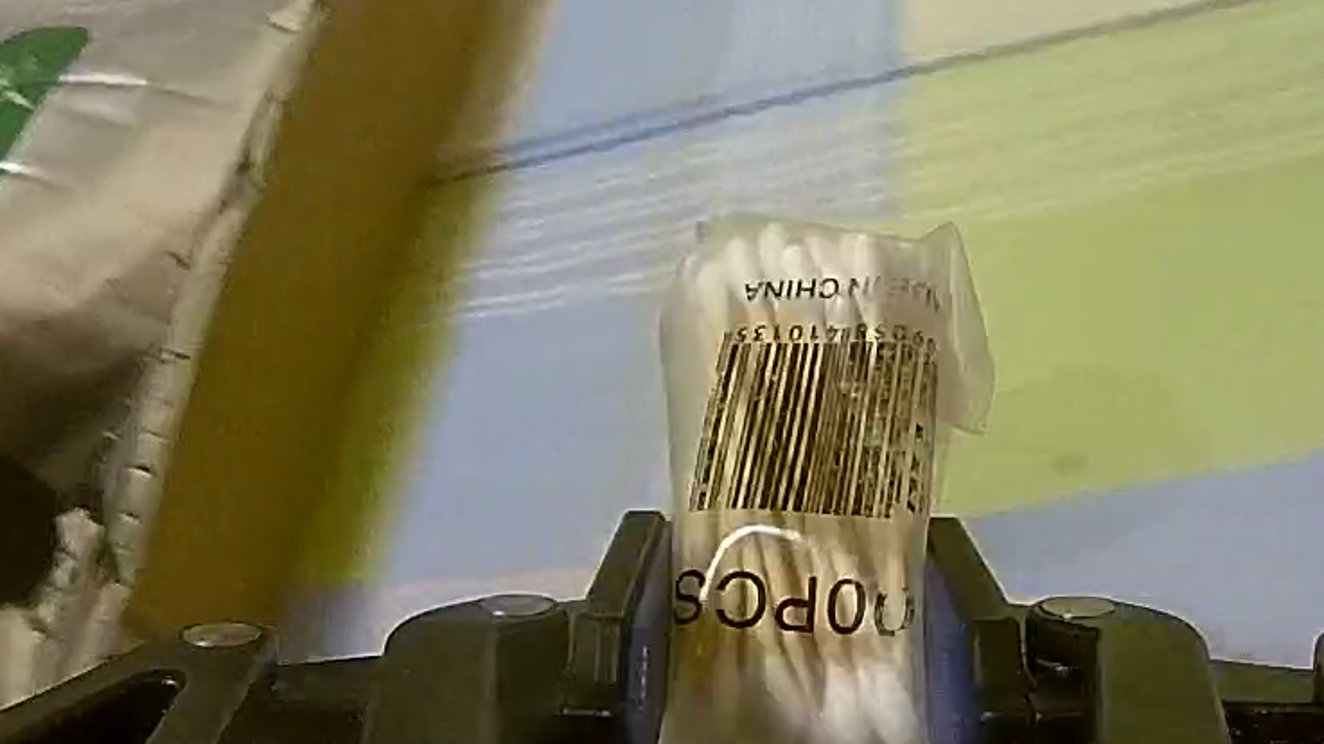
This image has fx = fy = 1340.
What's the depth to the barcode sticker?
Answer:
0.134 m.
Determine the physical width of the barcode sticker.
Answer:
0.023 m.
